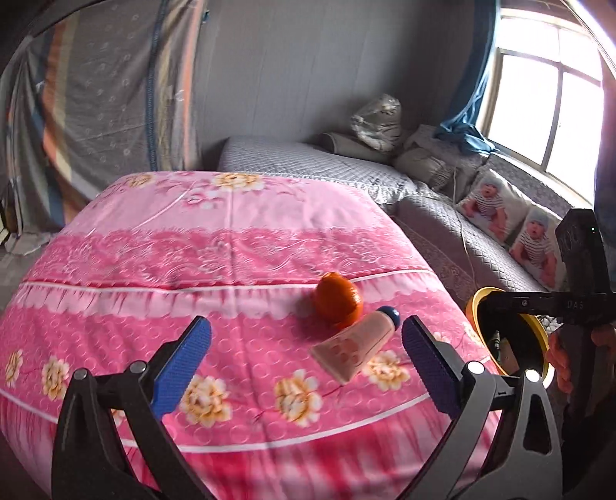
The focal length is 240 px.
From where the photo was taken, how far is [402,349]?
231mm

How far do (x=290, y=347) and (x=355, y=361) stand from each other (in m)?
0.07

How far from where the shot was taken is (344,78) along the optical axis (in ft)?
5.33

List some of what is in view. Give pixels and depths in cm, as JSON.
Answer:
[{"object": "pink flowered bedspread", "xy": [216, 246], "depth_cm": 32.9}, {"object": "blue cap", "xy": [390, 314], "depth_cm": 24.0}]

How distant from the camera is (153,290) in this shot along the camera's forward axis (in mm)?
237

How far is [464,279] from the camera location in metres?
0.83

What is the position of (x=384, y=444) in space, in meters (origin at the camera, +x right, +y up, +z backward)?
(0.064, -0.163, -0.140)

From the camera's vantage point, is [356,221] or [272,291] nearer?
[272,291]

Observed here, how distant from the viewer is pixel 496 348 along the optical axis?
1.144 feet

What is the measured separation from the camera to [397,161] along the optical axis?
1786 millimetres

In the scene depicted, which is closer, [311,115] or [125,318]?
[125,318]

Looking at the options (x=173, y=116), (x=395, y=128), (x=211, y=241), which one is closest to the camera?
(x=211, y=241)

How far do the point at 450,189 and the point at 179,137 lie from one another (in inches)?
70.72

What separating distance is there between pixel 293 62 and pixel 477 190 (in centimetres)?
163.9

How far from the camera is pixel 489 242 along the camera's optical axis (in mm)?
937

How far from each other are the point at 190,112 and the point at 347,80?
1323 mm

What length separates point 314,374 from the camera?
20.0 centimetres

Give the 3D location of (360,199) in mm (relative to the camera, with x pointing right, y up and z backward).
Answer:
(129, 124, -566)
